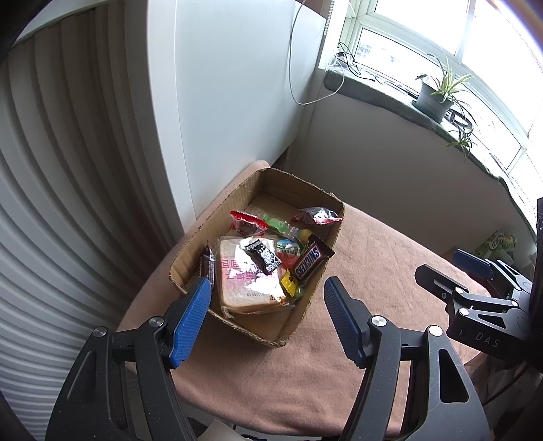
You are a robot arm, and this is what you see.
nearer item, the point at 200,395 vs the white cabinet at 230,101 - The point at 200,395
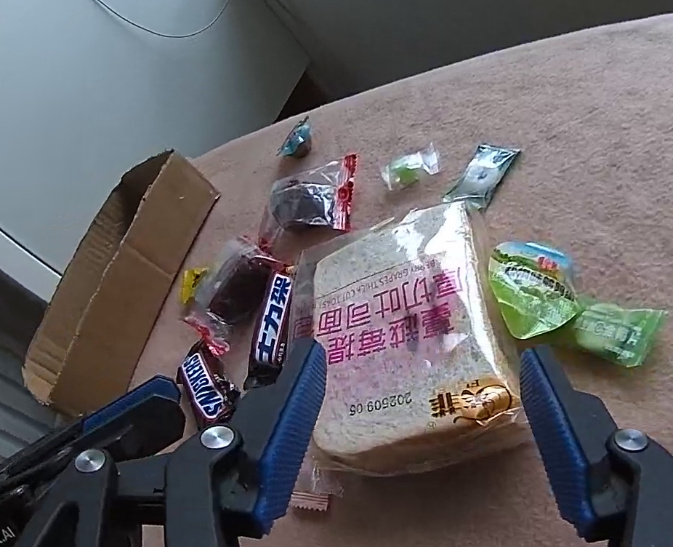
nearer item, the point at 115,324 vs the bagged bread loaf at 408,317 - The bagged bread loaf at 408,317
